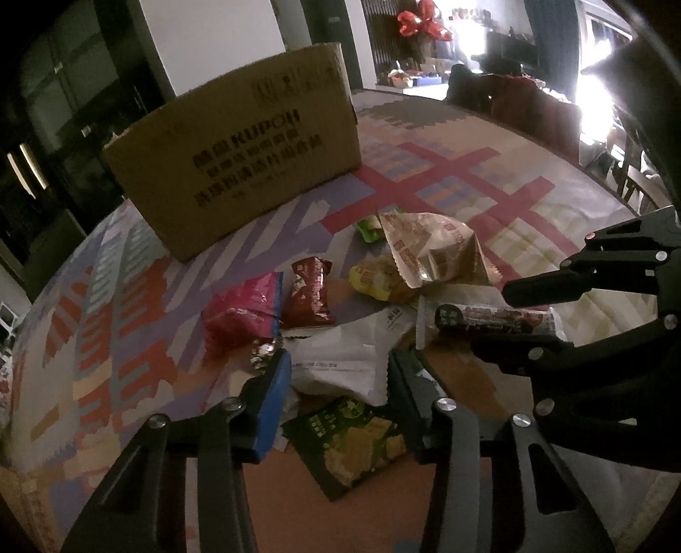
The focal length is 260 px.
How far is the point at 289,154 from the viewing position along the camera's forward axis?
0.739ft

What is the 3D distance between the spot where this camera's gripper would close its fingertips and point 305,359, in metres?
0.016

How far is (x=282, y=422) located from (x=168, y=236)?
0.199 metres

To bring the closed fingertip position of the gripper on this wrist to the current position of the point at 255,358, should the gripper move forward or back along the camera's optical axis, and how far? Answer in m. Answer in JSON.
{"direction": "forward", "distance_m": 0.022}

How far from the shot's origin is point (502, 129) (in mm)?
312

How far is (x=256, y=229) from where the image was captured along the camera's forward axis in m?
0.251

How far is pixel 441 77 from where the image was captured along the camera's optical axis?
5.786ft

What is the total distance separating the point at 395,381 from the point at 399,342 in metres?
0.054

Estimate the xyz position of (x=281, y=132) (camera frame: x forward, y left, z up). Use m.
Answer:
(0.204, 0.051, 0.143)

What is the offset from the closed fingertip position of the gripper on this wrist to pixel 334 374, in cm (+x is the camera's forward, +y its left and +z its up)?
(-0.2, 0.1, -0.9)

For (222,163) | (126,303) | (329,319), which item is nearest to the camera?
(329,319)

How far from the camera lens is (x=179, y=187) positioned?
18.8cm

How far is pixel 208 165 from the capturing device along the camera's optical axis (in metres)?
0.190

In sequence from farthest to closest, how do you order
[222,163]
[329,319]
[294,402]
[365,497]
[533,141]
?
[533,141] → [222,163] → [329,319] → [294,402] → [365,497]

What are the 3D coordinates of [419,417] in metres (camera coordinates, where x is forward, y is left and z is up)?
(0.070, -0.025, -0.039)

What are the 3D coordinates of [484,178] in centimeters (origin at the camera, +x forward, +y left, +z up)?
(23.8, -16.3, 12.3)

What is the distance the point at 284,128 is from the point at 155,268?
8.45 inches

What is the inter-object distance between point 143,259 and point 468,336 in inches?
14.51

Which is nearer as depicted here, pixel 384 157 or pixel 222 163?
pixel 222 163

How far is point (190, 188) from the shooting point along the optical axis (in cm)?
19.4

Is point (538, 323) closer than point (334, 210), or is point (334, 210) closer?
point (538, 323)

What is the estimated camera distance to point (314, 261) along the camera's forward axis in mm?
184

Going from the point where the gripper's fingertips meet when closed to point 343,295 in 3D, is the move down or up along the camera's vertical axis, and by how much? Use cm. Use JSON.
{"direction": "up", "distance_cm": 3.1}

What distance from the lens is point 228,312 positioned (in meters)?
0.154

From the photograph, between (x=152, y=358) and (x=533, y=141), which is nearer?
(x=152, y=358)

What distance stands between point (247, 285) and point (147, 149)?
0.146m

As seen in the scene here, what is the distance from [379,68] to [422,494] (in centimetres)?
283.2
